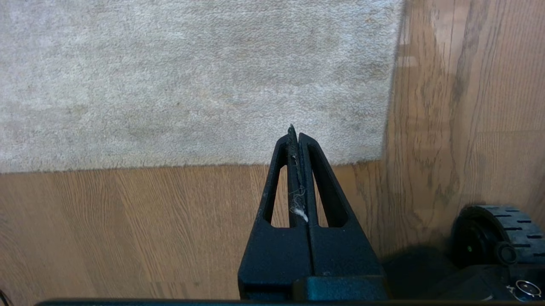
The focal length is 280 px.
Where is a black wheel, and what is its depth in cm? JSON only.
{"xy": [496, 234], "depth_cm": 42.9}
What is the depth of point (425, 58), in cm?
41.4
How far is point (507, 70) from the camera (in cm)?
41.4
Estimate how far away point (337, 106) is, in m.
0.425
